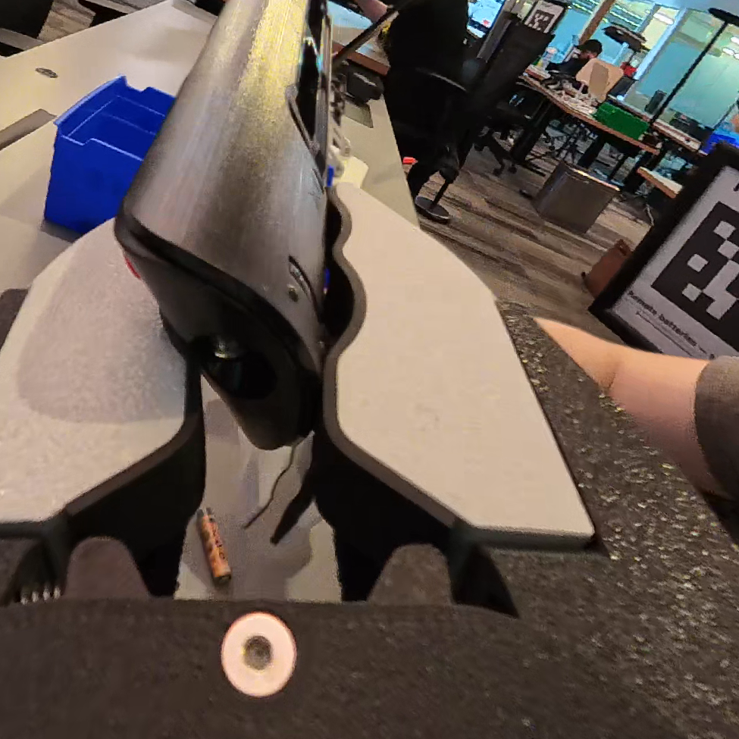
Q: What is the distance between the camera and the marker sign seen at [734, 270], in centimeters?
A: Its depth is about 89.9 centimeters.
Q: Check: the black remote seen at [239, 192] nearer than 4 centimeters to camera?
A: no
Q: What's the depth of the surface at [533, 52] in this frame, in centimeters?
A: Estimated at 224.6 centimeters.
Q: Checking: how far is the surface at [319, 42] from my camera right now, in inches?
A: The surface at [319, 42] sits about 5.7 inches away.
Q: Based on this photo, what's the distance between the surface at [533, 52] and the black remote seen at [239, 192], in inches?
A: Roughly 100.4 inches in a straight line.
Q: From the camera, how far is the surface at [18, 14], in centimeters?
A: Roughly 121.9 centimeters.
